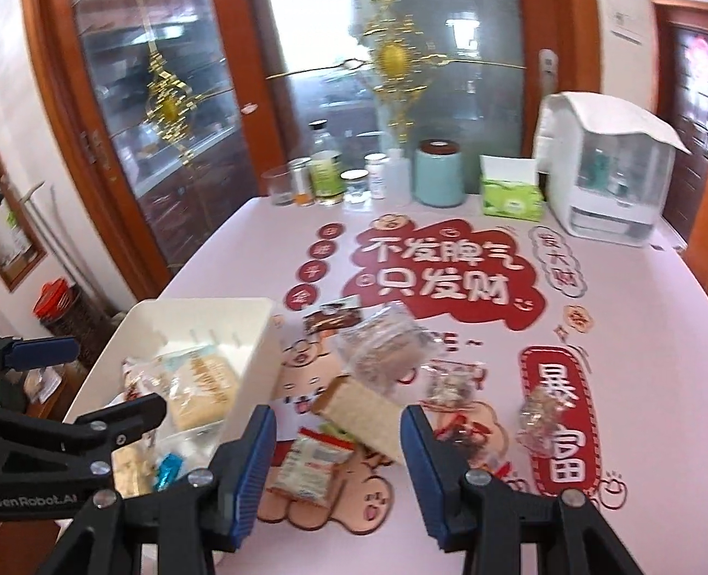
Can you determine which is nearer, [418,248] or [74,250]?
[418,248]

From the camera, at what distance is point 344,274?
1.838 feet

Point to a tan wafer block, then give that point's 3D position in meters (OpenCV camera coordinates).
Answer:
(364, 411), at (0.011, 0.126, 0.326)

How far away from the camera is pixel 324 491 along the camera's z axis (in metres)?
0.272

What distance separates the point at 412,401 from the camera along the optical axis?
36.2cm

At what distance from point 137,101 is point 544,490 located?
126.8cm

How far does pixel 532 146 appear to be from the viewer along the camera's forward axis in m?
0.654

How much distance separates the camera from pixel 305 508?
0.905 ft

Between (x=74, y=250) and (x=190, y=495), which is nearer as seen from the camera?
(x=190, y=495)

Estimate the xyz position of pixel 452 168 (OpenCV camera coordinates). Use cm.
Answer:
(20.5, -25.2, 65.2)

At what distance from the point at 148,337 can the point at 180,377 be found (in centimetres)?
14.4

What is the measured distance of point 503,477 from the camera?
0.274 m

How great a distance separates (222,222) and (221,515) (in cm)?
107.5

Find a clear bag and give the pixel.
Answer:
(384, 348)

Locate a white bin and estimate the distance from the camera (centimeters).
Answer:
(205, 316), 42.7 centimeters

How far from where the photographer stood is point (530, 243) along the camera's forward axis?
1.900ft

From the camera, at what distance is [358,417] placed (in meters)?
0.322

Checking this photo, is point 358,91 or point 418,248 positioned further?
point 358,91

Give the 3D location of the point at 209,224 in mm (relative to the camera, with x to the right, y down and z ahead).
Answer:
(-479, -221, 1042)

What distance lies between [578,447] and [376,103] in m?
0.758
